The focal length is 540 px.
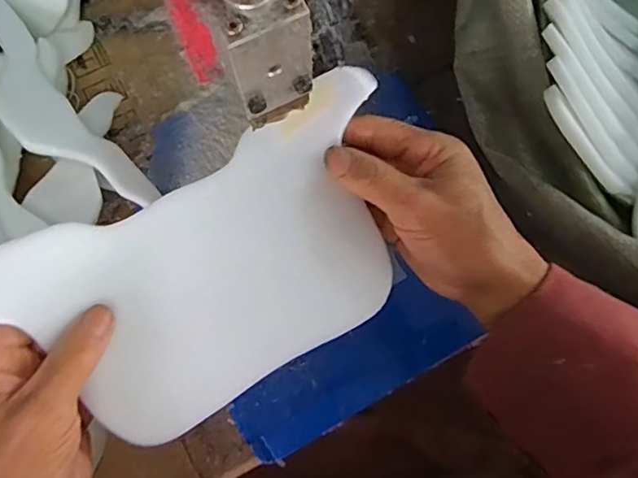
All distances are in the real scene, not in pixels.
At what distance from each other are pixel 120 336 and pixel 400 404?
380 mm

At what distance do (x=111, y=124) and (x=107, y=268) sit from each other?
0.285 metres

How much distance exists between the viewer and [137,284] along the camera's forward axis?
0.299m

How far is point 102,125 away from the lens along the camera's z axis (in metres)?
0.510

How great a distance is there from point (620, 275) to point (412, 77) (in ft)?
0.959

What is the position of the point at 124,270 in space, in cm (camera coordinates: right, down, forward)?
(-10.8, 1.7, 29.6)

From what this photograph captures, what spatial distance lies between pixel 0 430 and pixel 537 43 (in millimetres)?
386

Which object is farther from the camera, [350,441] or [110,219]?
[350,441]

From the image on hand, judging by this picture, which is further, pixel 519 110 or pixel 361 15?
pixel 361 15

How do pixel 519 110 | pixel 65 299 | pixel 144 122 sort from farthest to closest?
pixel 144 122
pixel 519 110
pixel 65 299

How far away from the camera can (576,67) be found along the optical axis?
0.357m

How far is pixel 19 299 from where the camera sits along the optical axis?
275 millimetres

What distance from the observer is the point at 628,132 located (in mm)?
387

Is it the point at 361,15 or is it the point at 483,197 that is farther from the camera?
the point at 361,15

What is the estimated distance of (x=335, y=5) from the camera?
0.783ft

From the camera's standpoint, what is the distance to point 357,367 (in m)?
0.483

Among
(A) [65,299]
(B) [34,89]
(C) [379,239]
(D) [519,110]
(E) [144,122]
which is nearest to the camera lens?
(A) [65,299]

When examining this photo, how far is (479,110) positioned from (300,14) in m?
0.238

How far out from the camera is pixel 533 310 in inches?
11.87

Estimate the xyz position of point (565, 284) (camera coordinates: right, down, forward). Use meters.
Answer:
(0.132, 0.025, 0.299)

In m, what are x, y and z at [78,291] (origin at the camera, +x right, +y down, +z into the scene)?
(-0.130, 0.028, 0.288)

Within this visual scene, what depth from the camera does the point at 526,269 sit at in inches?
11.82

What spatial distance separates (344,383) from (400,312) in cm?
8.0
